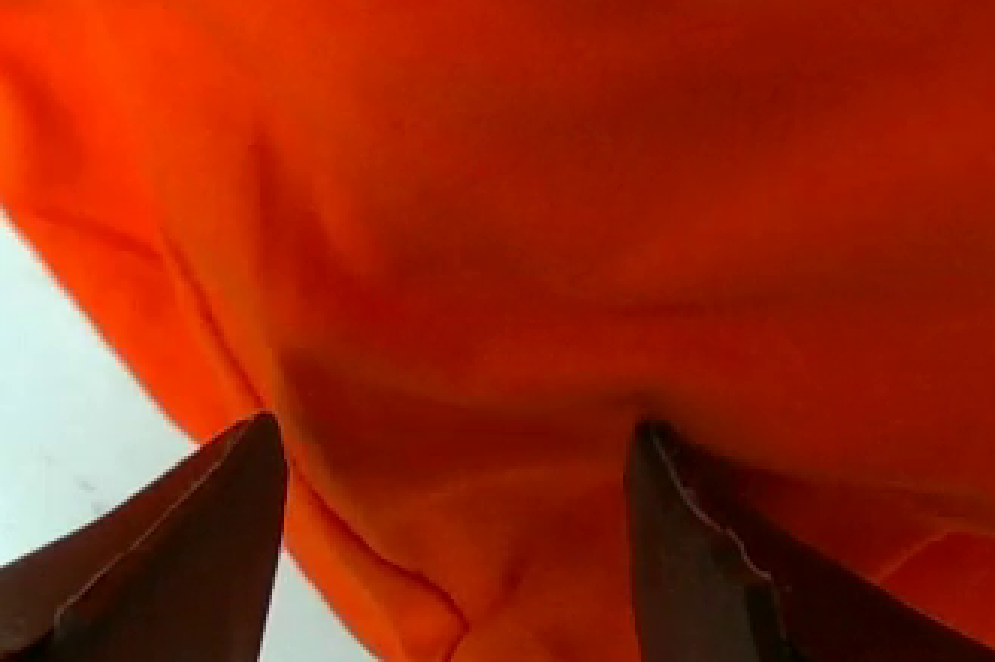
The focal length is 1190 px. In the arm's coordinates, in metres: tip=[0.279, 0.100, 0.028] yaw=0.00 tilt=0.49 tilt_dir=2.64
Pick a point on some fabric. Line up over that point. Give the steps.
Fabric: pixel (860, 28)
Spot straight below the gripper: (463, 434)
Gap right in the image ≈ 0.037 m
Gap up in the image ≈ 0.060 m
Image right, in the arm's axes = (cos(yaw), sin(yaw)) = (cos(0.00), sin(0.00)) = (1.000, 0.000)
Image up, in the arm's axes = (-sin(yaw), cos(yaw)) = (0.000, 1.000)
Move = gap right · image right + gap up · image up = 0.037 · (1.000, 0.000) + 0.060 · (0.000, 1.000) = (0.037, 0.060) m
Target = tip + move = (0.279, 0.100) + (0.037, 0.060) = (0.316, 0.160) m
Distance to move = √(0.037² + 0.060²) = 0.070 m
Already lined up (within 0.02 m)? 0.070 ≥ 0.02, so no
